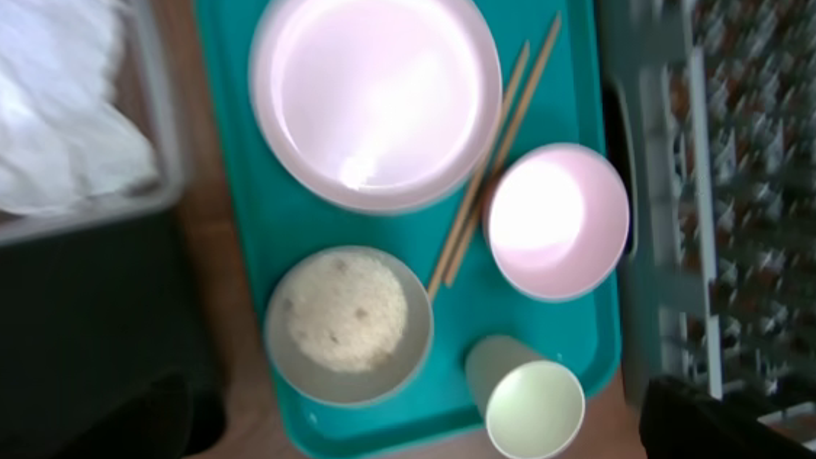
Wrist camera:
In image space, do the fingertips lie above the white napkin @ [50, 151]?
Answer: No.
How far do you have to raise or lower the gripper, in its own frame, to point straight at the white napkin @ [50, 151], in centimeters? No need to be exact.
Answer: The gripper should go 2 centimeters down.
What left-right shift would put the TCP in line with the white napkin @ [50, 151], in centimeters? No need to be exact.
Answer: Maybe 25 centimeters left.
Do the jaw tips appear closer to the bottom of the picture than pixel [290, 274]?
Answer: Yes.
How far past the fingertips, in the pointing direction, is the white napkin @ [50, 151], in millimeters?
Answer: About 234 millimeters, forward only.
